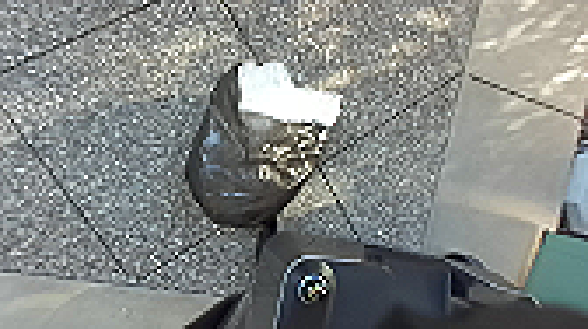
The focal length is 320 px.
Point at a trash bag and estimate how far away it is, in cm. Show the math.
Location: (267, 120)
Edges: (226, 221), (286, 76)
Size in the image = √((286 − 226)² + (221 − 76)²) = 157 px
True size ≈ 36.1 cm
Depth = focal length × true size ÷ size in the image = 320 × 36.1 ÷ 157 = 73.6 cm
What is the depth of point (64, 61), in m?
0.752
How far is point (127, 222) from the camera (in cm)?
79.6
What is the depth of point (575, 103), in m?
1.317
